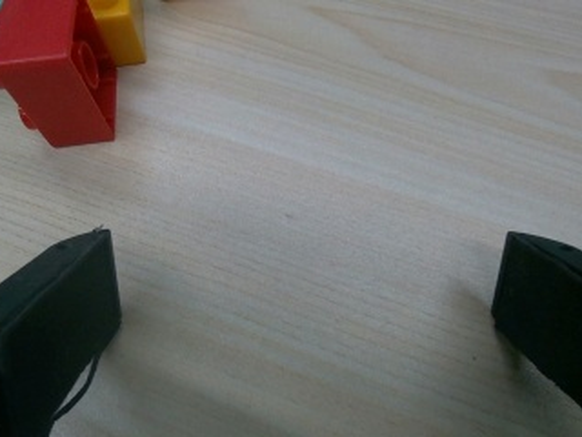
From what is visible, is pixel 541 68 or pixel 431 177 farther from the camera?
pixel 541 68

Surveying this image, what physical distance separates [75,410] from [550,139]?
0.151 m

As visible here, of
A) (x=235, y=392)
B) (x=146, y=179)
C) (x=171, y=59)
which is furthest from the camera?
(x=171, y=59)

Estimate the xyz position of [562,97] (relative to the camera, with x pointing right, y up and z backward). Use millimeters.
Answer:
(90, 40, -135)

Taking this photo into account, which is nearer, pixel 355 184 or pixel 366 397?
pixel 366 397

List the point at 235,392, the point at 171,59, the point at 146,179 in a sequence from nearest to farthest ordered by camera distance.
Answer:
the point at 235,392 → the point at 146,179 → the point at 171,59

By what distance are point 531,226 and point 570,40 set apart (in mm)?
84

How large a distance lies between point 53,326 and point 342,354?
0.062m

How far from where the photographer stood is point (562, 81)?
139 millimetres

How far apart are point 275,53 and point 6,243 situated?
103 millimetres

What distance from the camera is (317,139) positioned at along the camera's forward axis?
12.3cm

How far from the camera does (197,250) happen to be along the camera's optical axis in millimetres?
104

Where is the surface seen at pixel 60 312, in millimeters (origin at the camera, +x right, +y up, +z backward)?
(-37, -15, -61)

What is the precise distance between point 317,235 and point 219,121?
4.9 centimetres

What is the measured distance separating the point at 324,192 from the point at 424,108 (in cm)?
4.7

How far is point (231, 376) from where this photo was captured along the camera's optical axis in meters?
0.090

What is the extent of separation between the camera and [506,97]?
13.4 cm

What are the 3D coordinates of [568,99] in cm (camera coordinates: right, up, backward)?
(9.2, 4.0, -13.5)

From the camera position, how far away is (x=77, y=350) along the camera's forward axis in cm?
6.6

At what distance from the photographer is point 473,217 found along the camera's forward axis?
11.3 centimetres

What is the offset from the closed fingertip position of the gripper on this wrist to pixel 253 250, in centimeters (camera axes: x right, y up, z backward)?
(-1.3, -0.2, 0.8)

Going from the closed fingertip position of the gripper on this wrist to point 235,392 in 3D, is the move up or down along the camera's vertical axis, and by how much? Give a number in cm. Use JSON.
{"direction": "down", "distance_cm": 3.3}

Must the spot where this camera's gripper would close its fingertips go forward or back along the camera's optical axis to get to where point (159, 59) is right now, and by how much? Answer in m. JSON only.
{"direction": "forward", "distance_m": 0.024}

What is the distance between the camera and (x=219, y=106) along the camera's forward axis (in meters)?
0.127

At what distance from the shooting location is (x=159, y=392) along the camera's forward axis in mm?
88

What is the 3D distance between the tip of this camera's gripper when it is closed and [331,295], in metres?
0.020

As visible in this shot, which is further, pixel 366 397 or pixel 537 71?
pixel 537 71
